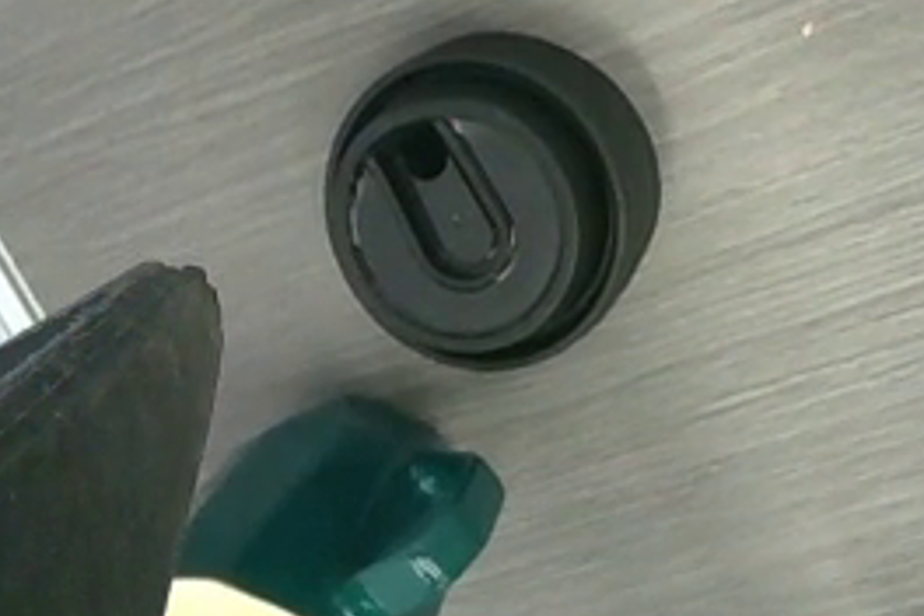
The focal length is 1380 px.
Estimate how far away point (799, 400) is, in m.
0.41
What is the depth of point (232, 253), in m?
0.43
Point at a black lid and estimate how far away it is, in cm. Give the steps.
Position in the image: (495, 187)
Endpoints: (366, 302), (619, 91)
Size in the image = sqrt((619 - 366)^2 + (302 - 91)^2) = 329 px
Real size ≈ 8.9 cm
Depth = focal length * real size / size in the image = 1380 * 8.9 / 329 = 37.3 cm
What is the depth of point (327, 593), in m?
0.34
